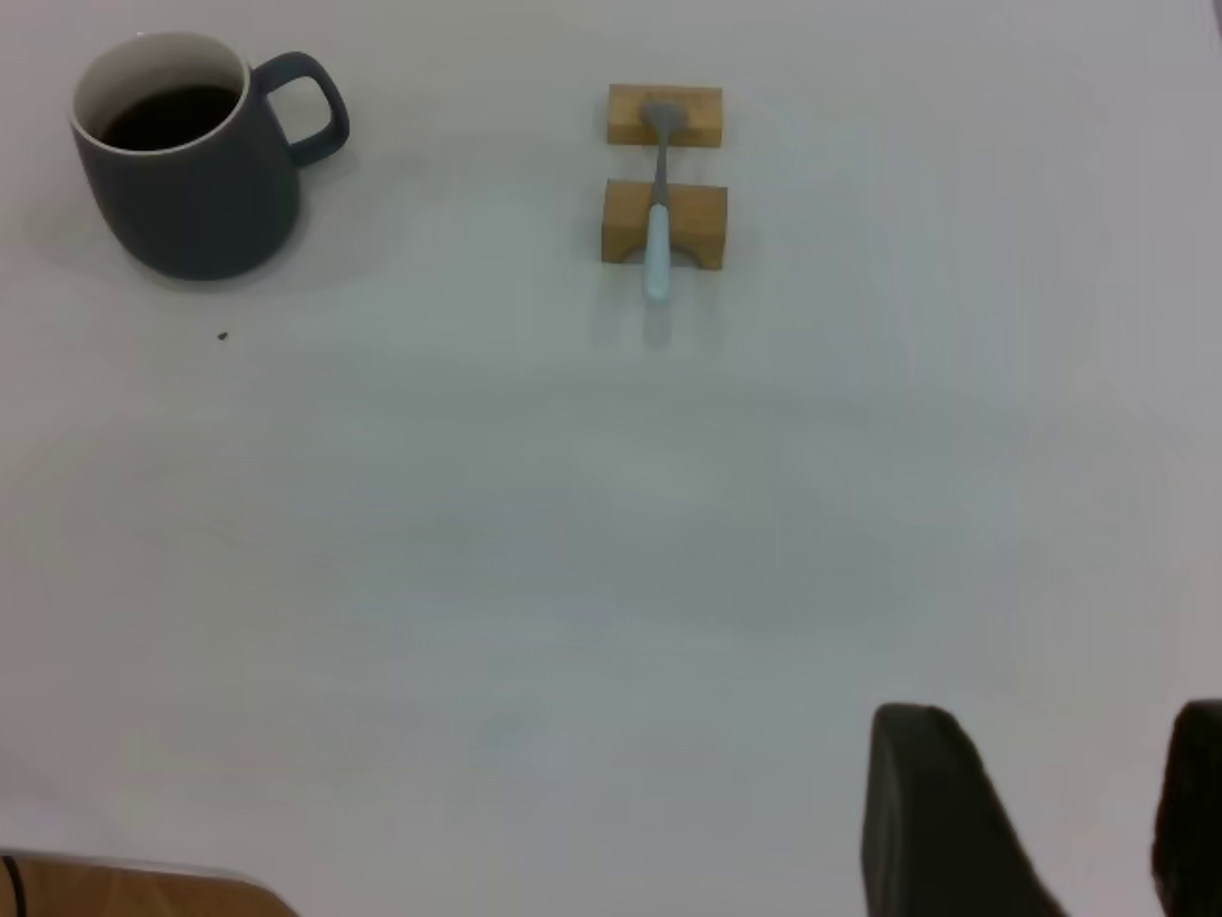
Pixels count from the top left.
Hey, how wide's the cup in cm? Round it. 11
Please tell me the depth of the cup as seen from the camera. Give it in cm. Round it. 52
